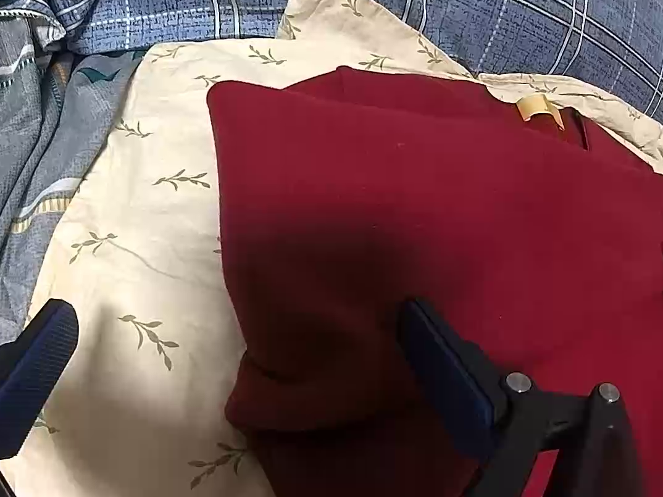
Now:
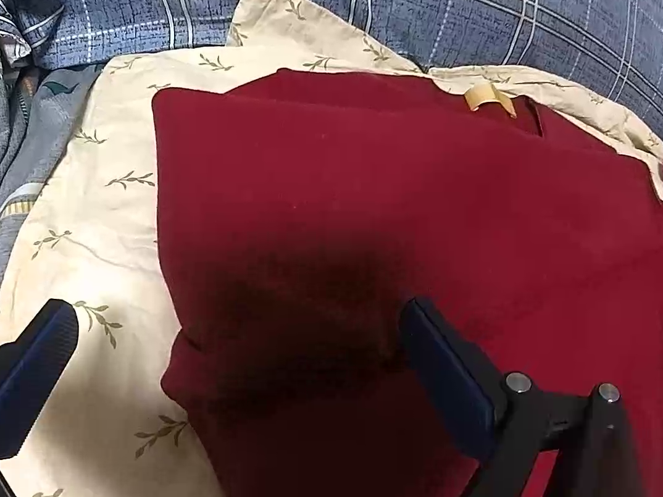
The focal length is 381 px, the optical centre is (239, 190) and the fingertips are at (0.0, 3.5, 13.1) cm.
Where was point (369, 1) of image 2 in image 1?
[424, 1]
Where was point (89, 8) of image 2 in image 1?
out of view
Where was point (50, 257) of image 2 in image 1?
[90, 263]
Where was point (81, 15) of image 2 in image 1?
out of view
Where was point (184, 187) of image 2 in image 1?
[252, 194]
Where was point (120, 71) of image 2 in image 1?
[162, 59]
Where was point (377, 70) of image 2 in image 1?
[432, 73]
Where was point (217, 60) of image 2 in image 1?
[268, 53]
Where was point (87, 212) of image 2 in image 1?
[132, 214]
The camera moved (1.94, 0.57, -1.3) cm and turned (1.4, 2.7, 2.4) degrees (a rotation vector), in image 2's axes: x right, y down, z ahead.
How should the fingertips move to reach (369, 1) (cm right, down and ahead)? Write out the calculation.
In image 1: (424, 1)
Lens distortion: too large to triangulate
Depth ≈ 24.6 cm
Right of the camera ≈ 9.7 cm
Down from the camera ≈ -14.0 cm
From the fingertips = (right, down, depth) − fingertips = (9.7, -14.0, 24.6) − (0.0, 3.5, 13.1) = (9.7, -17.5, 11.5) cm
Between the fingers? no
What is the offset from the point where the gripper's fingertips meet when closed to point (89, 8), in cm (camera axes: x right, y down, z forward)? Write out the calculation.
In image 1: out of view, so can't triangulate
Depth ≈ 27.1 cm
Right of the camera ≈ -12.4 cm
Down from the camera ≈ -15.0 cm
From the fingertips = (right, down, depth) − fingertips = (-12.4, -15.0, 27.1) − (0.0, 3.5, 13.1) = (-12.4, -18.5, 14.0) cm
Between the fingers? no
